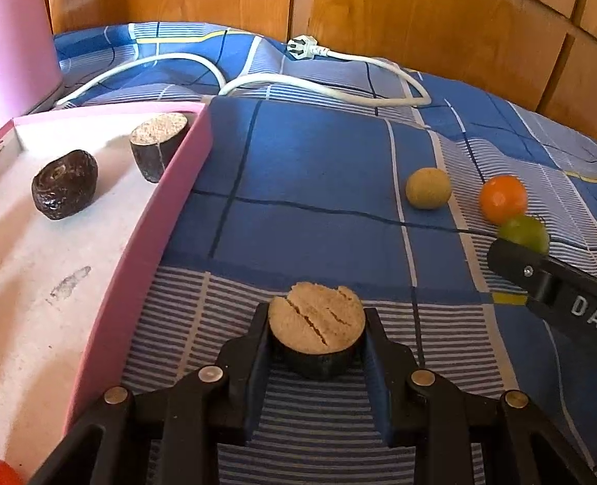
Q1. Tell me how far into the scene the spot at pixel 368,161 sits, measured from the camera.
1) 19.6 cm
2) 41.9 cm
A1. 1

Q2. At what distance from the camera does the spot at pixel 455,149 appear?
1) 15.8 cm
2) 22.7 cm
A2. 2

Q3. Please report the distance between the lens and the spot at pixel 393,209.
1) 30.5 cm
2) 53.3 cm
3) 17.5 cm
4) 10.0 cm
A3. 3

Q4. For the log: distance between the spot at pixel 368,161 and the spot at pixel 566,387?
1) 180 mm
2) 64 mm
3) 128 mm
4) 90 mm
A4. 1

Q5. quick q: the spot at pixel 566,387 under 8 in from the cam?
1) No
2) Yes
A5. 2

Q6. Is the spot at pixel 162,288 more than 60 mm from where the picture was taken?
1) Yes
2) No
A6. 1

